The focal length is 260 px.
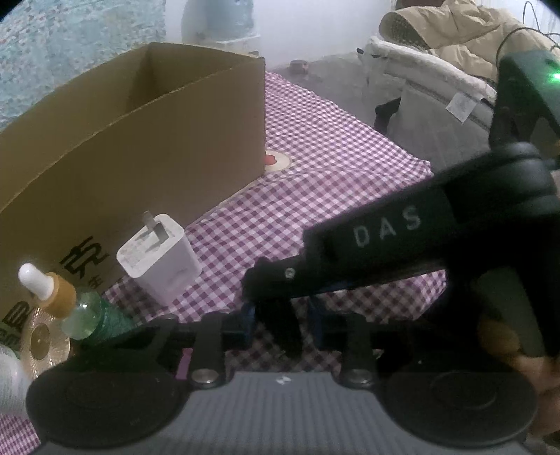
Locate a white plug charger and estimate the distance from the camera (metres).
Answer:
(156, 258), 0.151 metres

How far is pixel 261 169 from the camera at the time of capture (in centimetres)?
26.1

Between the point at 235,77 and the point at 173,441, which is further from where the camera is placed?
the point at 235,77

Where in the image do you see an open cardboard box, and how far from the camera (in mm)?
(139,140), 133 mm

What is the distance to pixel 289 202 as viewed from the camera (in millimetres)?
247

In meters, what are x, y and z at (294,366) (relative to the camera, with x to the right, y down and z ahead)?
(0.011, 0.089, 0.171)

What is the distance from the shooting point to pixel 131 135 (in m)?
0.13

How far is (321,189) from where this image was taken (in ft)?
0.84

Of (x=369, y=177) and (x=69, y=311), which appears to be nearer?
(x=69, y=311)

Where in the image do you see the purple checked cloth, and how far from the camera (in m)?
[331, 168], 0.276 m

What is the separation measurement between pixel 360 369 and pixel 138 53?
1.280 ft

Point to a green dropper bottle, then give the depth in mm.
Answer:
(81, 308), 112 mm

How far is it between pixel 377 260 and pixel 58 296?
145 mm

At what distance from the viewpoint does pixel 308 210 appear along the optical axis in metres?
0.24

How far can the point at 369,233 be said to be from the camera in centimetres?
8.1

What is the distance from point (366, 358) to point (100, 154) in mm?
161

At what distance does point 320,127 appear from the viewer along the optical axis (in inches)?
12.97

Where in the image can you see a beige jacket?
(455, 45)

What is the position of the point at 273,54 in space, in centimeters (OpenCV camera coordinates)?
(-3.8, -136.1, 153.2)

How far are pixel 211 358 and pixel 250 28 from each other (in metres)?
1.61

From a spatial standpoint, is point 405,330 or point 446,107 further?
point 446,107

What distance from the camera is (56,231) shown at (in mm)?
119
